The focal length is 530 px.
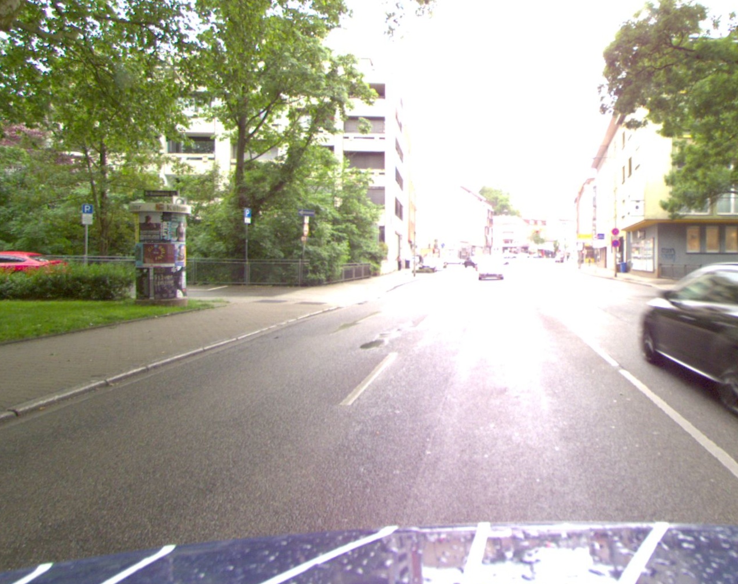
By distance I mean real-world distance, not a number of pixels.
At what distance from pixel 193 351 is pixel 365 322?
4.70 m

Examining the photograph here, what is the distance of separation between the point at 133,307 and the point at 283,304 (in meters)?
4.49

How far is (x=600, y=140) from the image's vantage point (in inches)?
2342

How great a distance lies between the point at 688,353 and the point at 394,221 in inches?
1743

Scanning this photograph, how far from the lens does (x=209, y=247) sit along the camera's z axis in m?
27.6

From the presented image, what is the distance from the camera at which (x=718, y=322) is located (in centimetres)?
472

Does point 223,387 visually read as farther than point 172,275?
No

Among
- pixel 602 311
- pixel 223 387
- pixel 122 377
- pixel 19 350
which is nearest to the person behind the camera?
pixel 223 387

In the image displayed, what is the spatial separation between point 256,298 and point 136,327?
7.59 m

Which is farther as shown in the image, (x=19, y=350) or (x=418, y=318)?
(x=418, y=318)

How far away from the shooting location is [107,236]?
3023cm

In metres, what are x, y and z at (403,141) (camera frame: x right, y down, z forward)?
(4.63, -17.17, 59.85)

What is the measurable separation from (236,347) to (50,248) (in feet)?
74.7

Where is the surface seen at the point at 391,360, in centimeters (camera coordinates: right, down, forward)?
(49, 110, 881)

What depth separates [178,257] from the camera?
15761 mm

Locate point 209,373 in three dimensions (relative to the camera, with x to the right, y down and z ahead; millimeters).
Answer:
(-2209, 1188, 8700)

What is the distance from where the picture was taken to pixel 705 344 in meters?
4.71

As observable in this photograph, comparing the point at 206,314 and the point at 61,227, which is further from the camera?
the point at 61,227

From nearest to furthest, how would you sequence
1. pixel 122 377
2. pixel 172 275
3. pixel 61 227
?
pixel 122 377 < pixel 172 275 < pixel 61 227

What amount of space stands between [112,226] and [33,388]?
24.9 meters

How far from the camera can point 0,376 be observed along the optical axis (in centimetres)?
856

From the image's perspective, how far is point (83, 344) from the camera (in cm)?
1097

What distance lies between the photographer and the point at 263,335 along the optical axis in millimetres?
12067
